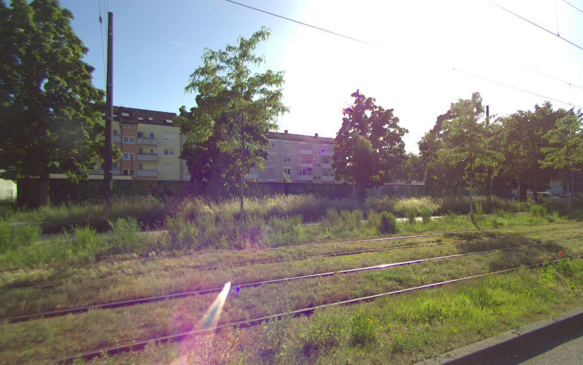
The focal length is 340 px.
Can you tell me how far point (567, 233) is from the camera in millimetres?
11760

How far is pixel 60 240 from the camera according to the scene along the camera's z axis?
329 inches

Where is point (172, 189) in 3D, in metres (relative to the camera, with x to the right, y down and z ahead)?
(-9.55, 0.58, 27.71)

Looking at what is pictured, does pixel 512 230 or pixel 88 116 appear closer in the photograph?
pixel 512 230

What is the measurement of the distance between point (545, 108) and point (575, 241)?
1166 inches

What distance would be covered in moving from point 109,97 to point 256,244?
669 inches

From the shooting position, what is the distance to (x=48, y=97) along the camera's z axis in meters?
19.4

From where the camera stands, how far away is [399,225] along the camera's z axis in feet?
44.2

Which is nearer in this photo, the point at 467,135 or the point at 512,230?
the point at 512,230

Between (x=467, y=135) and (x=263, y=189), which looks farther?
(x=263, y=189)

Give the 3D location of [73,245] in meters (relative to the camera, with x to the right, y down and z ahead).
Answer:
(-5.01, 1.39, 7.92)

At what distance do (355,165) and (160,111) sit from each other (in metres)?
54.7

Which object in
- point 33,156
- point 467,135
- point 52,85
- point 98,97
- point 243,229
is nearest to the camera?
point 243,229

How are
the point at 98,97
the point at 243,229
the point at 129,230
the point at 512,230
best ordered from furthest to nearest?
the point at 98,97 → the point at 512,230 → the point at 243,229 → the point at 129,230

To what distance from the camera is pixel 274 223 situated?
11700 mm

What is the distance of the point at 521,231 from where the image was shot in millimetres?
11864

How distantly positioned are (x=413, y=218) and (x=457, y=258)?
8209 mm

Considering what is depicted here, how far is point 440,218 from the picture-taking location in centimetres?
1566

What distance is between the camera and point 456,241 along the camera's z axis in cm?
945

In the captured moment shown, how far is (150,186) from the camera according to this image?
26882 millimetres

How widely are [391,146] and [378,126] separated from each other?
314 centimetres

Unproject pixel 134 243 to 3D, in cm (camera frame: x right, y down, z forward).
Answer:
(-391, 146, 856)

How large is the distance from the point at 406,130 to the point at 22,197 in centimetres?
3167
